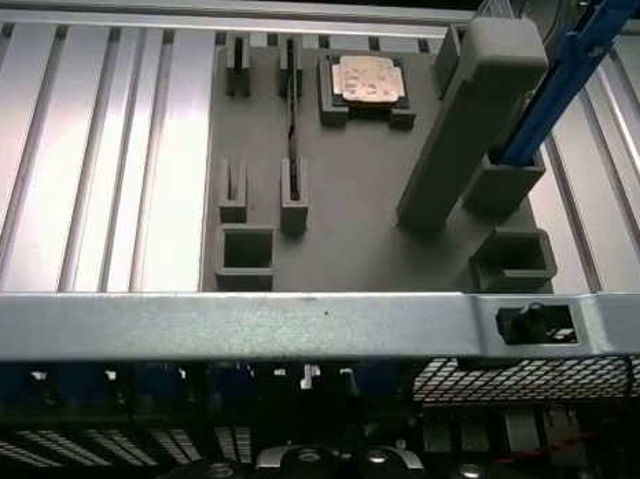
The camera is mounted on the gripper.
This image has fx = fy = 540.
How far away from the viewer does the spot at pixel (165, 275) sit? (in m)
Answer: 0.315 m
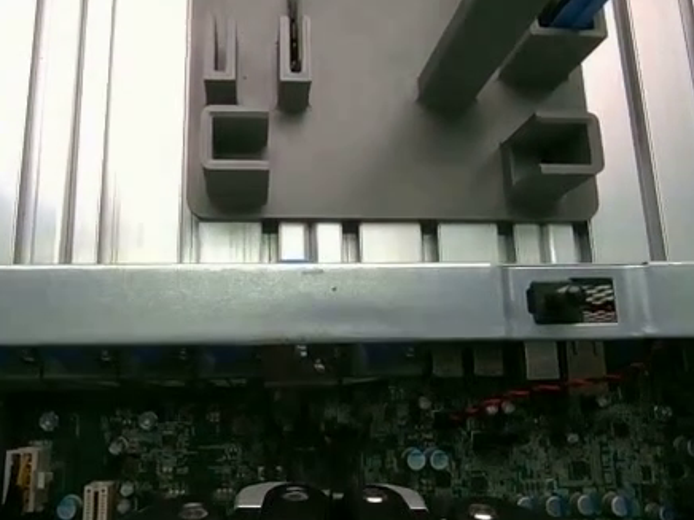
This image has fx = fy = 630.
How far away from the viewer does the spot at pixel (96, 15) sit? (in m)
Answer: 0.324 m
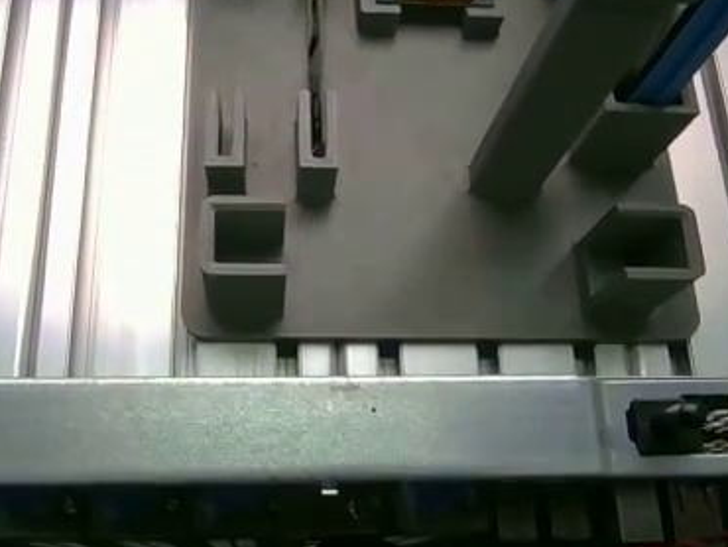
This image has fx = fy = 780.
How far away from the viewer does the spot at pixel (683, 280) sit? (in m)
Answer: 0.290 m
